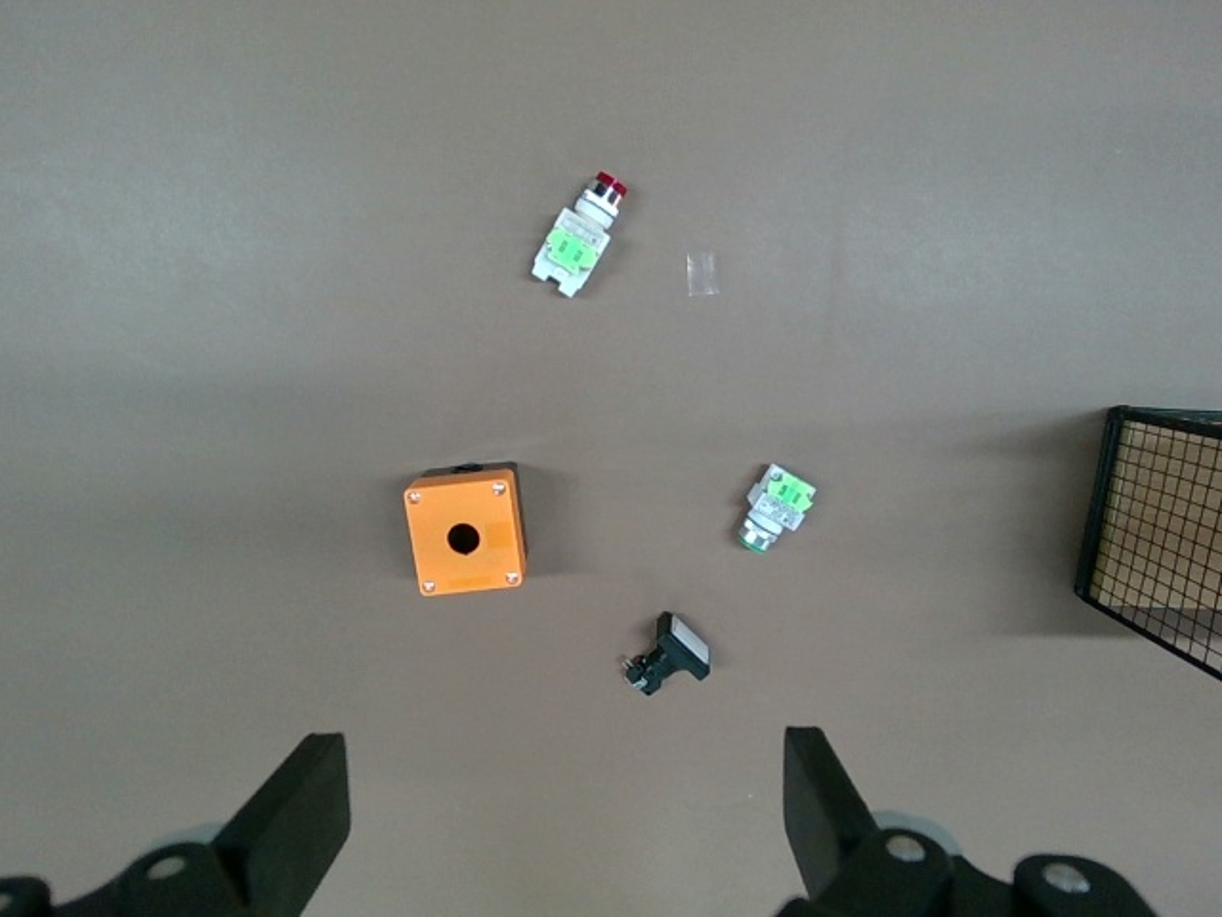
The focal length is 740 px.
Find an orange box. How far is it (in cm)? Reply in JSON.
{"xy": [464, 511], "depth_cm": 50.0}
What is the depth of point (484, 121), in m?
0.507
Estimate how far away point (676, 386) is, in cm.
55.2
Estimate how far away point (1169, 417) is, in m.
0.520
